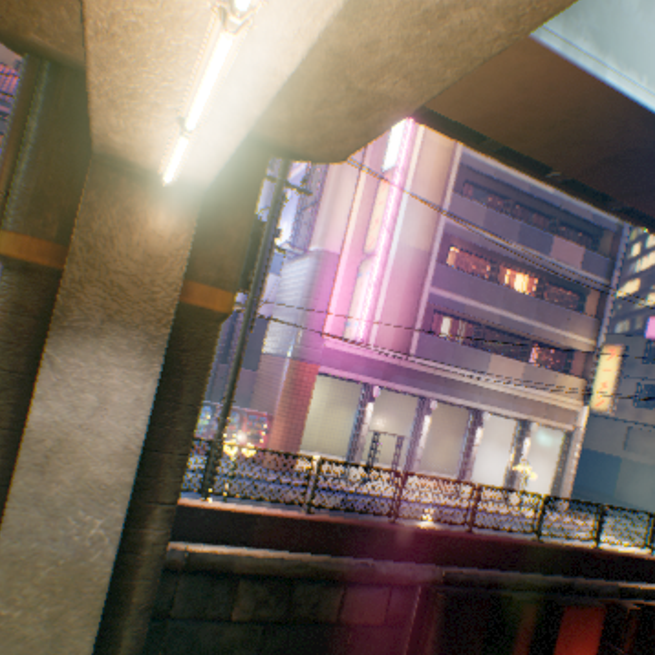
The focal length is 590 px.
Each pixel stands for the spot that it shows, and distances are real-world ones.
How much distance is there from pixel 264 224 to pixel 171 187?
4.67 meters

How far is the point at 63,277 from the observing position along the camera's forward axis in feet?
29.0

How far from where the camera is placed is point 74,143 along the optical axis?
886cm

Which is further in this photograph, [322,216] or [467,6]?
[322,216]

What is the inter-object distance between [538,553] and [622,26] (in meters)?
12.9

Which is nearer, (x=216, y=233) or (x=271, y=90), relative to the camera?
(x=271, y=90)

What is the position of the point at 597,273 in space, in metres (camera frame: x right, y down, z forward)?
(13.66, -2.68, 28.51)

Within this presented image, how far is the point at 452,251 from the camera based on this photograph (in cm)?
2762

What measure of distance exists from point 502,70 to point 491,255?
22.3 metres

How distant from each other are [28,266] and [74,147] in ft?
5.85

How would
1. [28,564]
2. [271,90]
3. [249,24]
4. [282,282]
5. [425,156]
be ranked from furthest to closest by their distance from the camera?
[282,282]
[425,156]
[28,564]
[271,90]
[249,24]

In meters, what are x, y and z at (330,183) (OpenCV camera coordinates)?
(0.25, -5.79, 24.67)

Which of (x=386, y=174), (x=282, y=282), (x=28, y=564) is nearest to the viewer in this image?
(x=28, y=564)

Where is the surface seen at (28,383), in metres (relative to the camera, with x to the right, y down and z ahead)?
(-4.15, 0.82, 8.69)

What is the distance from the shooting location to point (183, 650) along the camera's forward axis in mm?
11626

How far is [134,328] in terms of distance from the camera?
8790mm

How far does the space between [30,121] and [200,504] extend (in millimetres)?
7342

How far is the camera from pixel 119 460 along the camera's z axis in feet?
28.6

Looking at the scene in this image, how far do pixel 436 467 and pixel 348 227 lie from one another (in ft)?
56.0

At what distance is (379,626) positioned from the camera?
1305 centimetres

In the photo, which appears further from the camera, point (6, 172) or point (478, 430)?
point (478, 430)

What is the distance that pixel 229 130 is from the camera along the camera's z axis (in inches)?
249

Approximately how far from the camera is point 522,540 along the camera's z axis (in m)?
14.9
